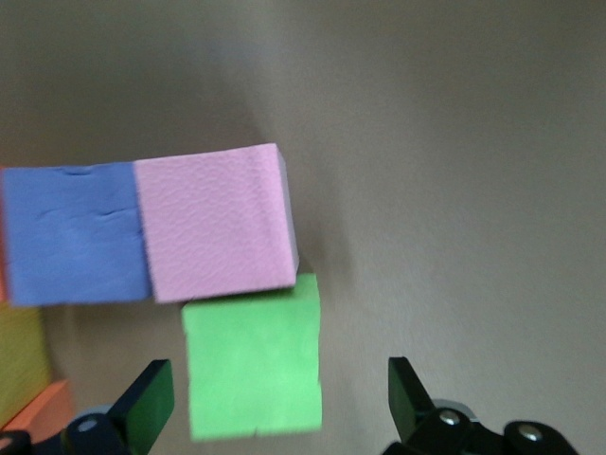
Prompt: With the origin at the green block at (251, 341) and x increasing to the right in the image, is the blue cube at (72, 220)'s x coordinate positive or negative?
Response: negative

Prompt: If a printed copy of the photo were rotated by 180 degrees once, where would the blue cube at (72, 220) be, right or left?
Response: right

Prompt: In a frame centered on the yellow block at (24, 360) with image x pointing right, is the x coordinate of the purple block at (215, 209) negative or positive?
Response: positive

Prompt: In pixel coordinates, is x of the purple block at (215, 209) minus x of the yellow block at (24, 360) positive or negative?
Response: positive

